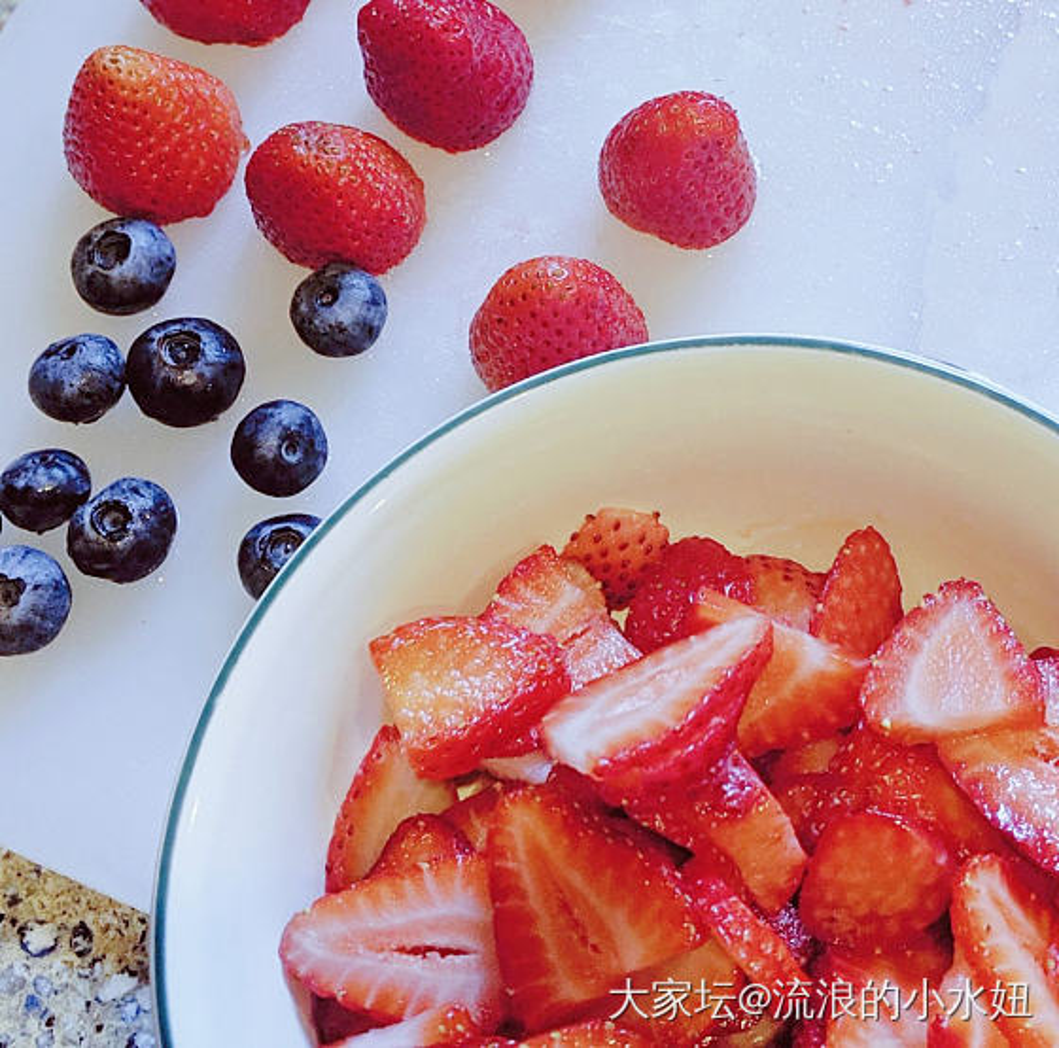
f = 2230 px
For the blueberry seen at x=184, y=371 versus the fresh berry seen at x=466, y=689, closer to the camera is the fresh berry.
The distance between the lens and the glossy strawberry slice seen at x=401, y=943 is 29.3 cm.
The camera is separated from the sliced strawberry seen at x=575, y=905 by 29.0 cm.
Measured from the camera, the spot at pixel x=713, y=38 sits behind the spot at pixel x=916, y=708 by 7.0 cm.
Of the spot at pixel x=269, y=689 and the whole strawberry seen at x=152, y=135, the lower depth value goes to the spot at pixel x=269, y=689.
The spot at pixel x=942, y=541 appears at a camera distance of 32.0 cm.
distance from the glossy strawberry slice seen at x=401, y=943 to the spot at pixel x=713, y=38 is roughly 16.0 cm
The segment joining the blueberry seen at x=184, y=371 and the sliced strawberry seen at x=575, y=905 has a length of 10.8 cm.
